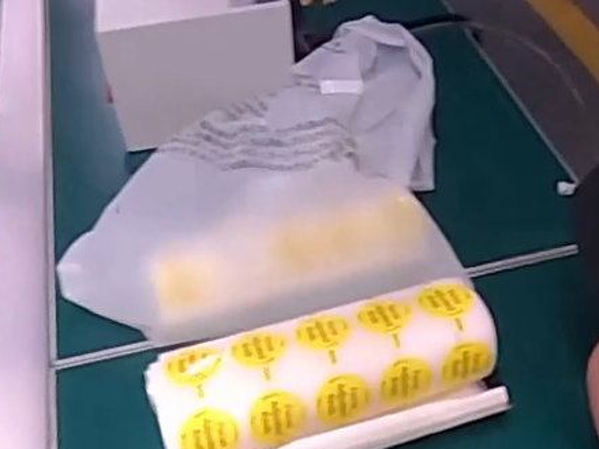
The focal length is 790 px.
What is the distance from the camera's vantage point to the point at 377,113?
0.54 meters

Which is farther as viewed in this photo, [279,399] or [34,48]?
[34,48]

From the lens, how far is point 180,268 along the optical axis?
446 mm

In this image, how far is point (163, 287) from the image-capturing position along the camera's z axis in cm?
44.2

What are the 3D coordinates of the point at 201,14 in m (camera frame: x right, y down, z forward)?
(-0.063, -0.135, 0.501)

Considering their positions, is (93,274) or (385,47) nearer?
(93,274)

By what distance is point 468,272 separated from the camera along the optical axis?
0.47 metres

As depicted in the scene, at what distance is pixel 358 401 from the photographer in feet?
1.23

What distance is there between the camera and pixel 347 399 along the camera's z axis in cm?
37.3

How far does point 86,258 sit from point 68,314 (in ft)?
0.11

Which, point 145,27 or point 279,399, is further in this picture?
point 145,27

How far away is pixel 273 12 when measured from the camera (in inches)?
19.87

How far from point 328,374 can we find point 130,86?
0.27 meters

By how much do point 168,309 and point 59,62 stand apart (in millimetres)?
582

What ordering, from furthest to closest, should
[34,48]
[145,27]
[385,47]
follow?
1. [34,48]
2. [385,47]
3. [145,27]

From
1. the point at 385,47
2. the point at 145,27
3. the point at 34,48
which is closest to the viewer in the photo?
the point at 145,27

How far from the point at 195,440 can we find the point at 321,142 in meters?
0.21

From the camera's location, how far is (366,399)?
14.81 inches

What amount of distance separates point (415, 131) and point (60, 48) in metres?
0.54

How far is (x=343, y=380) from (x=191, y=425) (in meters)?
0.07

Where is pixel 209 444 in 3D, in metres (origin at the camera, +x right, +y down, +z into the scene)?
(-0.041, 0.100, 0.358)

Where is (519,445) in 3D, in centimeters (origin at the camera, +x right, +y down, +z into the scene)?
(10.6, 10.7, 38.5)

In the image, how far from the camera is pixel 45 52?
0.64m
